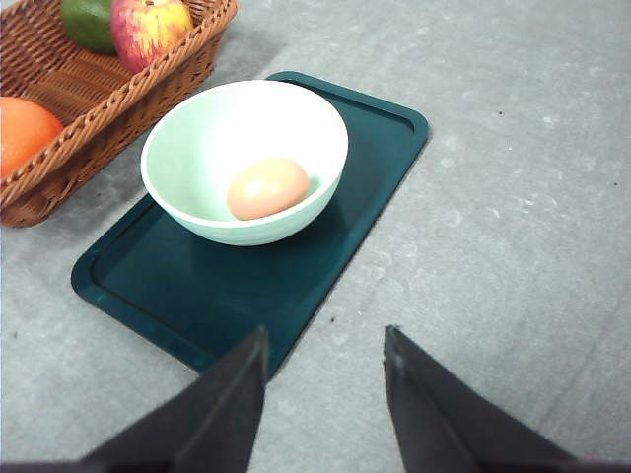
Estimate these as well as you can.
At what distance from the camera does point (66, 429) appear? In centimeters, please. Number only.
Answer:
25.4
What's the z-distance of point (478, 447) from the camera? In centimeters, please. Number only.
Answer:
7.0
What depth does the camera see point (227, 230) at? In centimeters, please. Number only.
Answer:
25.9
Tell me how much more distant point (452, 257) is than point (62, 448). In centimeters, please. Number only.
Answer:
6.0
In three-dimensional space, how far apart are point (560, 218) and point (66, 429)? In centimeters, please. Number only.
Answer:
34.6
